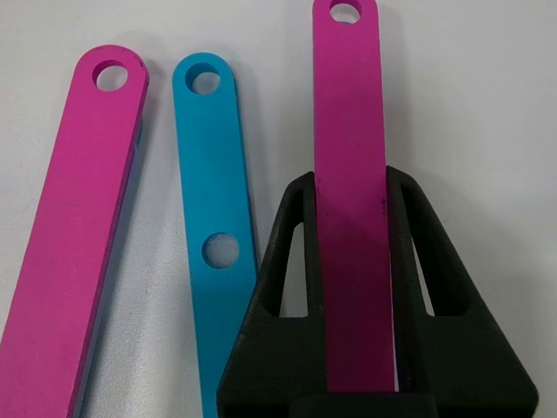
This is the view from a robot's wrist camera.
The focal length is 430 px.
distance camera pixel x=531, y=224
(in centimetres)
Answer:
about 12.3 cm
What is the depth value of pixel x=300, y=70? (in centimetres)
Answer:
about 13.5 cm
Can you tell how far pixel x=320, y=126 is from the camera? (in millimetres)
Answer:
about 124 mm
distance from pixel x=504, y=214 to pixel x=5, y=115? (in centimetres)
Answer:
about 15.0 cm
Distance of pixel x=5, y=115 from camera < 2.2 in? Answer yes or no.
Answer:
no
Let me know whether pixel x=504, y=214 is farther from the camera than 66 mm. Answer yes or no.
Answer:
yes
